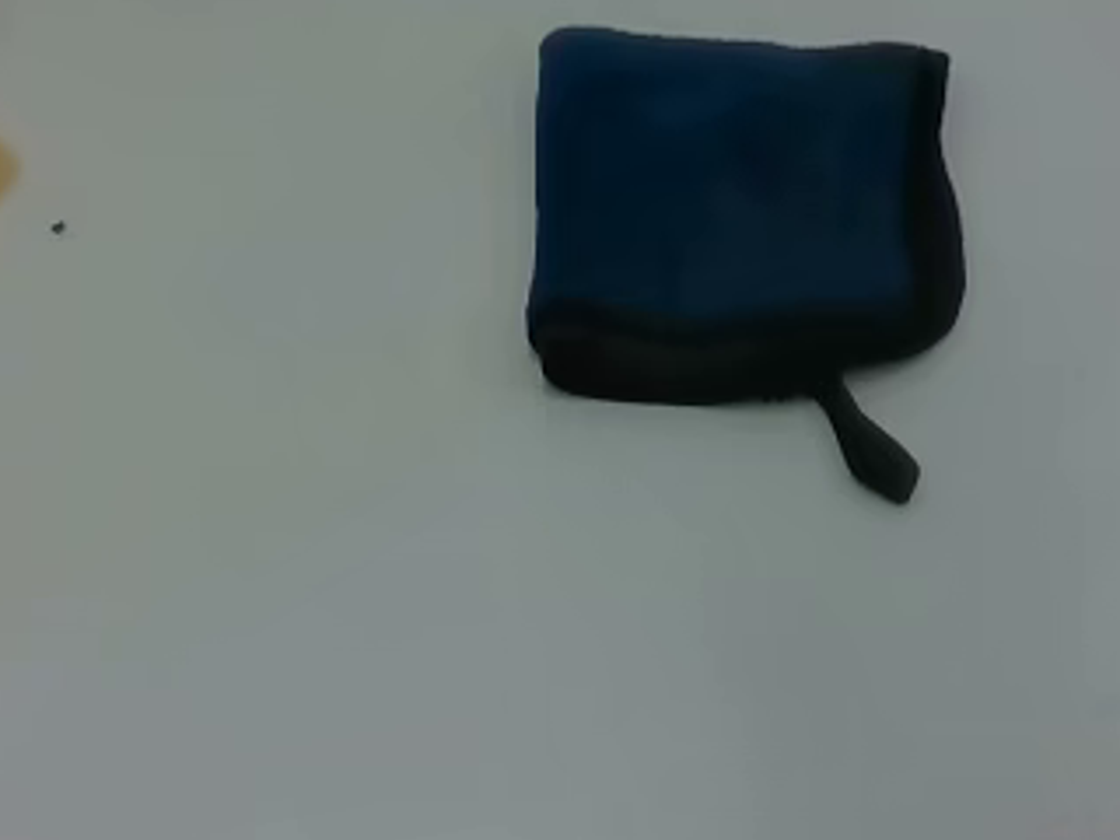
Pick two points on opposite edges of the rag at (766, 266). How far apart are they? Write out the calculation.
Actual size ≈ 11.4 cm
Endpoints: (532, 255), (962, 276)
Apparent size = sqrt((962 - 532)^2 + (276 - 255)^2) = 431 px
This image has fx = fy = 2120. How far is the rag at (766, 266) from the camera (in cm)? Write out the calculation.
Distance = focal length * actual size / apparent size = 2120 * 11.4 / 431 = 56.1 cm
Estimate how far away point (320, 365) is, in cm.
57.3
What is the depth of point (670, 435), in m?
0.554
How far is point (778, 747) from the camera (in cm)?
50.7
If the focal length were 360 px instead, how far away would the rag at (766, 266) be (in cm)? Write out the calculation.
Distance = focal length * actual size / apparent size = 360 * 11.4 / 431 = 9.5 cm
